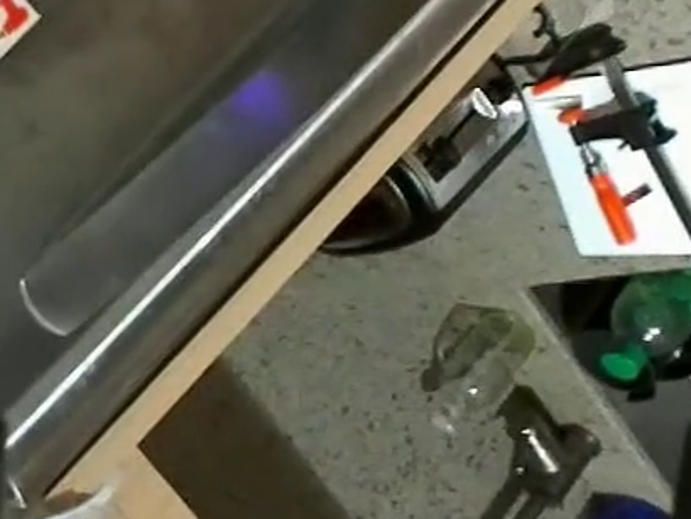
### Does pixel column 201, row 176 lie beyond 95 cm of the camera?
no

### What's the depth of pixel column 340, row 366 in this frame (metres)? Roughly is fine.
1.86 m

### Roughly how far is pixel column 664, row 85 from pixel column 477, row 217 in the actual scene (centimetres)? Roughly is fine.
41 cm

